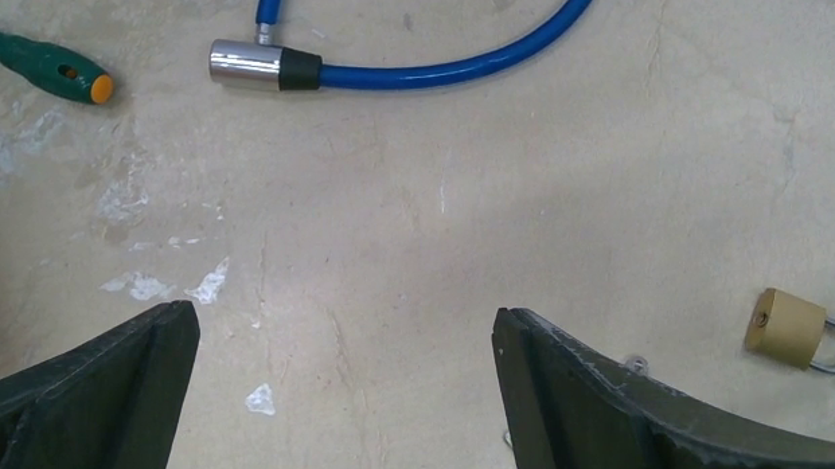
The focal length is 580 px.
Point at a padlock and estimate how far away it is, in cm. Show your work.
Pixel: (787, 324)
Edges: (793, 365), (815, 305)
Apparent size = √((815 - 793)² + (365 - 305)²) = 64 px
Actual size ≈ 3.5 cm
Distance = focal length · actual size / apparent size = 580 · 3.5 / 64 = 31.7 cm
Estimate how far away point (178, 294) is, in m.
0.327
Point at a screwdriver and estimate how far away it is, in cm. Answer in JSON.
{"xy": [58, 70], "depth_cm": 31.4}
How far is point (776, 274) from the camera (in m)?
0.328
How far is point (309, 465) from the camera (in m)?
0.318
